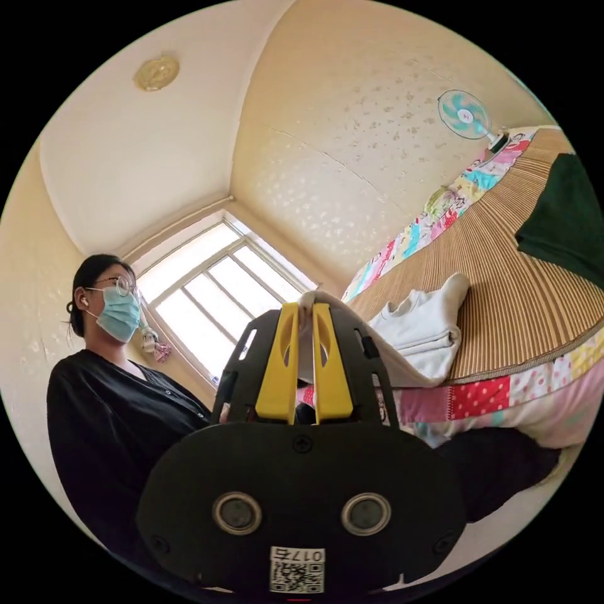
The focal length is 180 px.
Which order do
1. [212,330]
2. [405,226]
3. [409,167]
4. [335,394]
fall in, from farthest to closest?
[212,330]
[405,226]
[409,167]
[335,394]

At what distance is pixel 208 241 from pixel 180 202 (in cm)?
79.9

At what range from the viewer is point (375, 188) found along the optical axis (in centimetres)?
139.9

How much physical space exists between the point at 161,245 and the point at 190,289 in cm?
85.9

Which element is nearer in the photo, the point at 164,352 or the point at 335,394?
the point at 335,394

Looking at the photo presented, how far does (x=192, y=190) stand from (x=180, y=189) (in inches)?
8.84

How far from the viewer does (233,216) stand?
2.589 m

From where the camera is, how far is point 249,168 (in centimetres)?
204.1

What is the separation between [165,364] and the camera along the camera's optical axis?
5.229 ft

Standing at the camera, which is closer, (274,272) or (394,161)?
(394,161)

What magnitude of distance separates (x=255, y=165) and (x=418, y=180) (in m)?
2.070

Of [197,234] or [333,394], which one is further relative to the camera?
[197,234]

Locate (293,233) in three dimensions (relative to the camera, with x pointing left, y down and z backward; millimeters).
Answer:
(135, -1103, -2454)

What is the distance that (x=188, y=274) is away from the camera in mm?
2223

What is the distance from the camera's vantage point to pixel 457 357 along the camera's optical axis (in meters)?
0.275

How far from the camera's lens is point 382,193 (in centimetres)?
139.9

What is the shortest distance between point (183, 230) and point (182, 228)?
0.181 feet

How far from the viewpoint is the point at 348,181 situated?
1500mm

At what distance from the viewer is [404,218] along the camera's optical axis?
1.430 m

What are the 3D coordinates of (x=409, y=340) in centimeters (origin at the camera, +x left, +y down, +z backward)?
(-30.7, 9.2, -44.7)

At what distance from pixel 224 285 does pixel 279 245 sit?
1.001 meters

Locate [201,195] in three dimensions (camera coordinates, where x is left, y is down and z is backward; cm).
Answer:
(164.7, -183.8, -225.2)

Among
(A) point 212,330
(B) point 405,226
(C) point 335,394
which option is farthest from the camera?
(A) point 212,330
